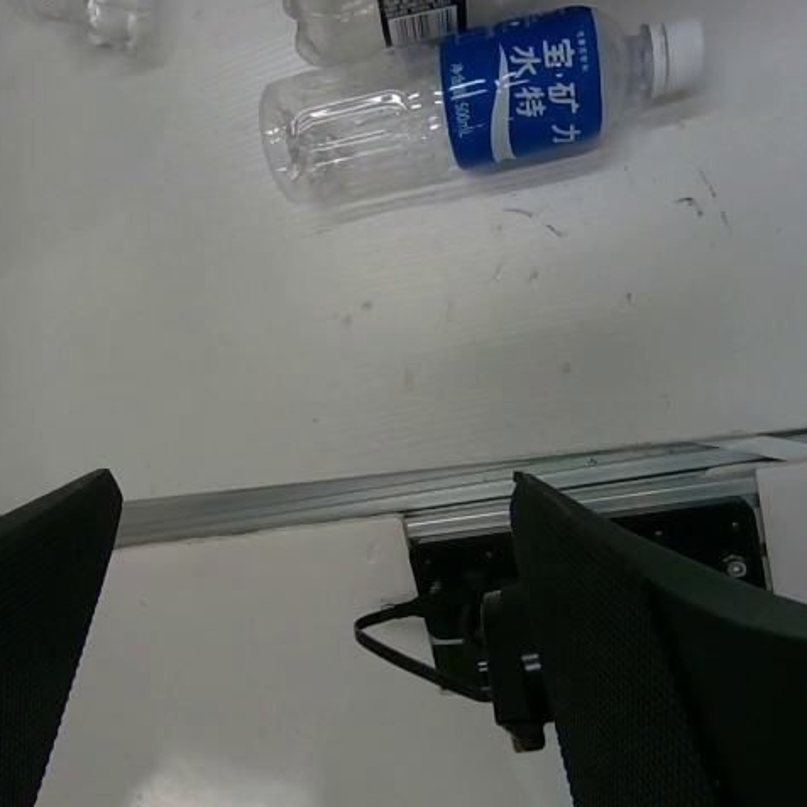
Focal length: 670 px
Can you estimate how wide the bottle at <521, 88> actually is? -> 6.1 cm.
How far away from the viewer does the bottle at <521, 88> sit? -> 29.4 cm.
